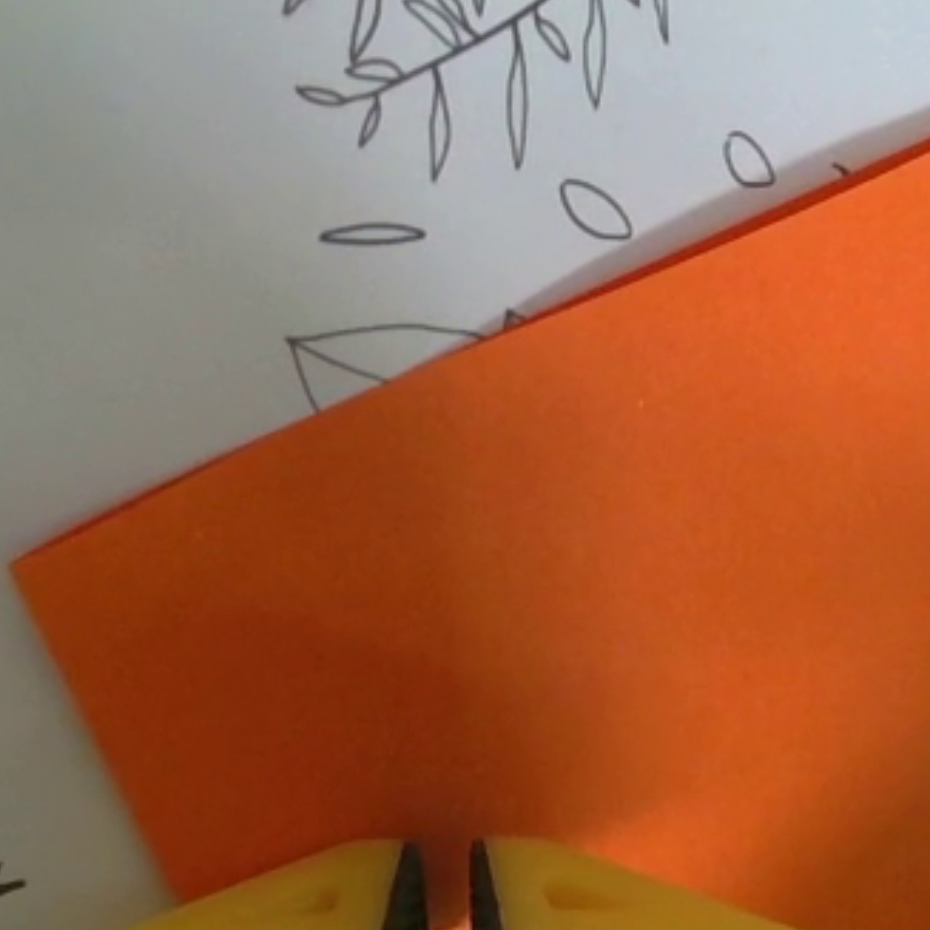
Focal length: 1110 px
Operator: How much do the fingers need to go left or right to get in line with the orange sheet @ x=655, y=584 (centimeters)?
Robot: 1.9 right
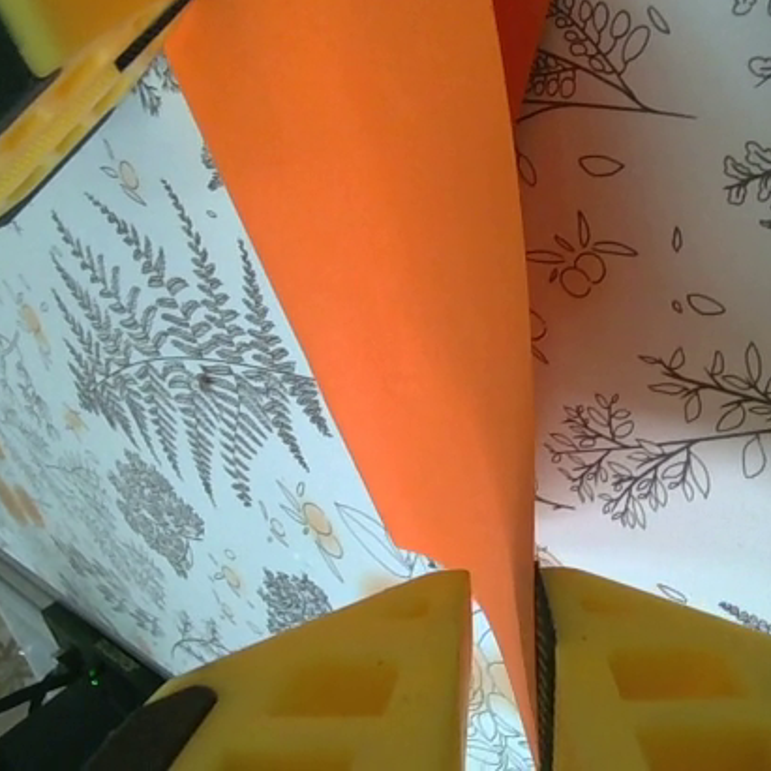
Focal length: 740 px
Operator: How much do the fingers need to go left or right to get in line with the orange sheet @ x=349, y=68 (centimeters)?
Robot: 2.3 left
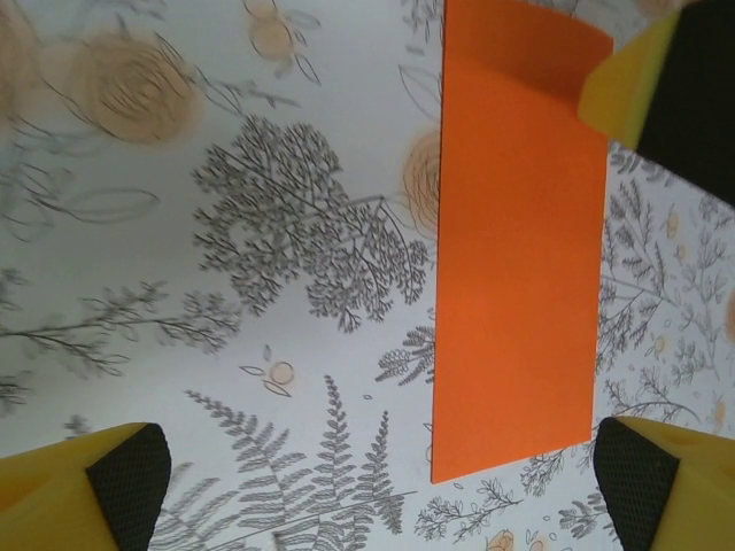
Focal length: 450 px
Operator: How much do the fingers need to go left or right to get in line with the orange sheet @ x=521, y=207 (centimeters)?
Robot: 6.1 right
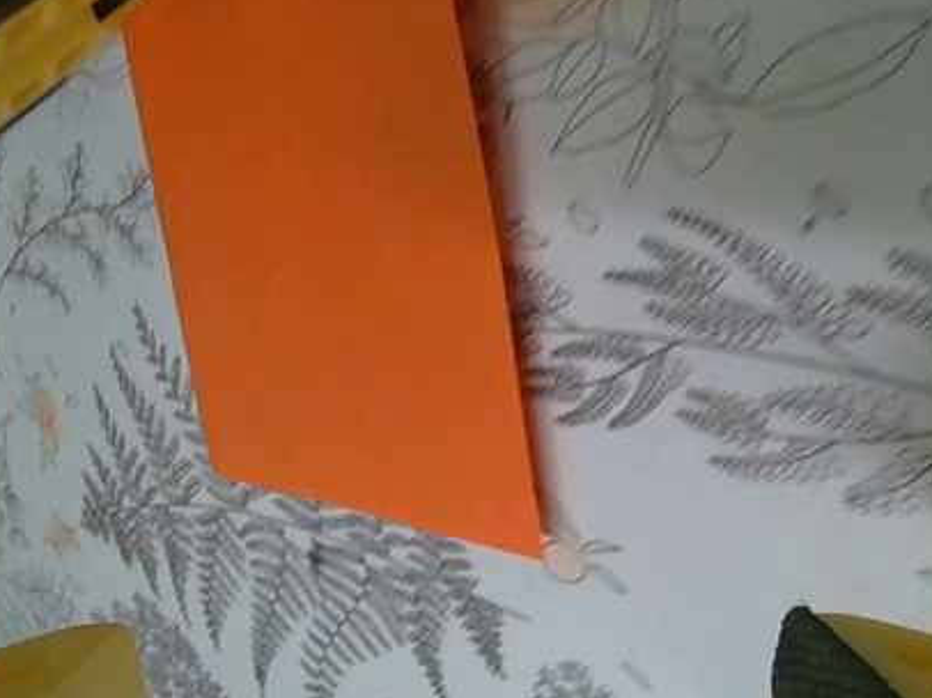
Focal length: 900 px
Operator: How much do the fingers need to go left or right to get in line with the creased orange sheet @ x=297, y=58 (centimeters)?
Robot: 2.7 left
